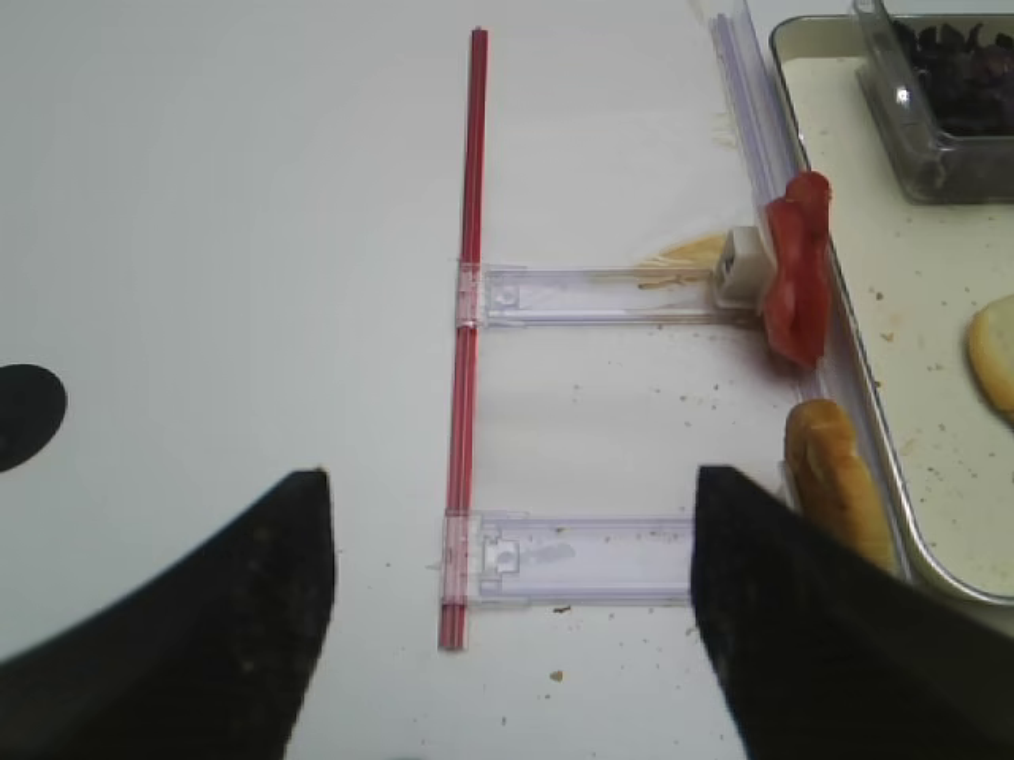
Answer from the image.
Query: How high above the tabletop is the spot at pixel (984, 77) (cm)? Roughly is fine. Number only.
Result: 4
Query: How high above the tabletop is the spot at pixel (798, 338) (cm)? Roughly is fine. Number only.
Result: 3
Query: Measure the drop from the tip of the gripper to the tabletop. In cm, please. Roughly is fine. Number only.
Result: 21
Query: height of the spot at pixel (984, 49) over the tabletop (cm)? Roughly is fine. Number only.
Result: 4
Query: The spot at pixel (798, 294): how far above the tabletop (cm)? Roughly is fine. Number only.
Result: 5
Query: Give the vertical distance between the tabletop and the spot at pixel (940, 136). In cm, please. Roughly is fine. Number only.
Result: 4
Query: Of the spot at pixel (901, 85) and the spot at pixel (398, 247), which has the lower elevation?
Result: spot at pixel (398, 247)
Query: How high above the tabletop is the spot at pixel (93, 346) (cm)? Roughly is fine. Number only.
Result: 0
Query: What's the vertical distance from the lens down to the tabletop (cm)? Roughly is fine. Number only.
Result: 33
